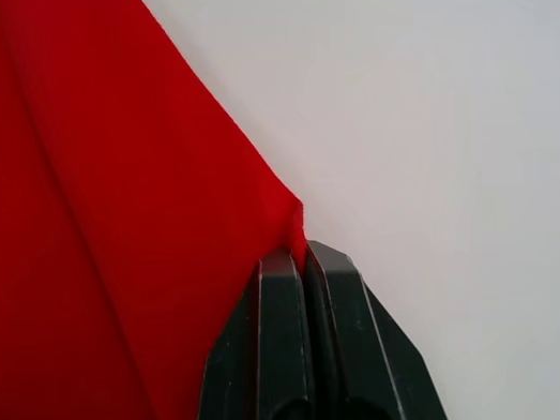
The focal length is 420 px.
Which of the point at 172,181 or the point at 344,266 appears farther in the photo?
the point at 172,181

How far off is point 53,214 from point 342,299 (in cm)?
8.4

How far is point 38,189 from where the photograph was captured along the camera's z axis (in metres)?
0.115

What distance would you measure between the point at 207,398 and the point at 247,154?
7.0cm

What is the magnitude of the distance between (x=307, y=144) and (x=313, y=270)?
6.7cm

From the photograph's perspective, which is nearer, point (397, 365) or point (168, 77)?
point (397, 365)

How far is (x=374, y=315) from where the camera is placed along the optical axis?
0.066 meters

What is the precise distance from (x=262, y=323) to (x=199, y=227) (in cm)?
4.4

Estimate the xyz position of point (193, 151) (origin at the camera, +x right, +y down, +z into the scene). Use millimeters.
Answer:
(-23, -16, 113)

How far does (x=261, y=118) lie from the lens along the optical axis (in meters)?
0.138

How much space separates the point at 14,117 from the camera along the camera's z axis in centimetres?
12.5

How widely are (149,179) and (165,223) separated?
0.014 meters

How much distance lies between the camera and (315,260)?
0.078 meters

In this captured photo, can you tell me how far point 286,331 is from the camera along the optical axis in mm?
63

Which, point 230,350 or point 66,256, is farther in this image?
point 66,256

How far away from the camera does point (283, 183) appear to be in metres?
0.111

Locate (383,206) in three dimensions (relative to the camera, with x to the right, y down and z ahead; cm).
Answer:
(3.2, -0.1, 12.9)

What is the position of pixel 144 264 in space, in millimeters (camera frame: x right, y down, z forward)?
(-33, 13, 101)

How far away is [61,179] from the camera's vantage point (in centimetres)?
11.4

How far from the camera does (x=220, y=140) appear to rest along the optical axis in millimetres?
116
